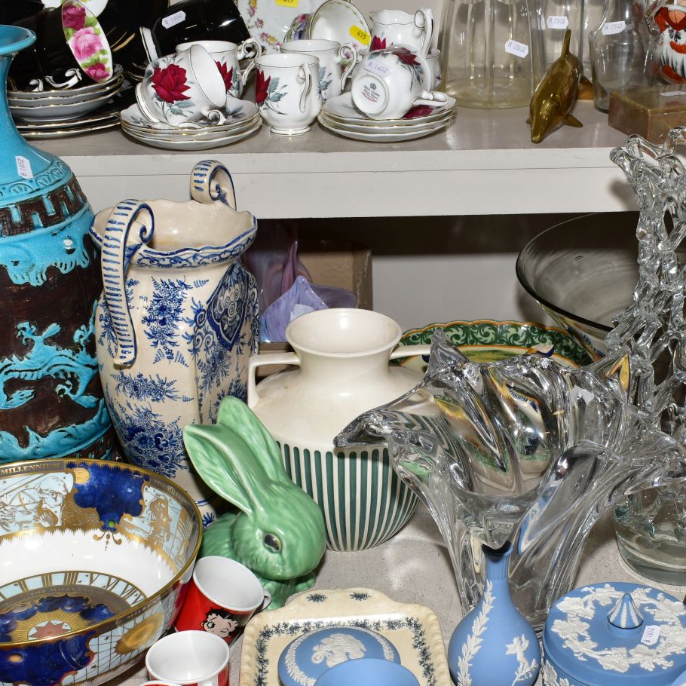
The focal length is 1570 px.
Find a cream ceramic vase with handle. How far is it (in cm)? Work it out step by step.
Location: (175, 317)
Endpoints: (159, 472), (202, 160)
Span in pixels = √((202 − 159)² + (472 − 160)²) = 315 px
Physical span ≈ 24.5 cm
Depth = focal length × physical span / span in pixels = 1570 × 24.5 / 315 = 122.1 cm
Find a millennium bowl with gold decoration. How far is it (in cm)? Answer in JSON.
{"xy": [29, 575], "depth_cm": 123.3}
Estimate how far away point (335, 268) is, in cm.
160.1
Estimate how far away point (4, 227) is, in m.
1.170
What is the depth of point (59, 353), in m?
1.230
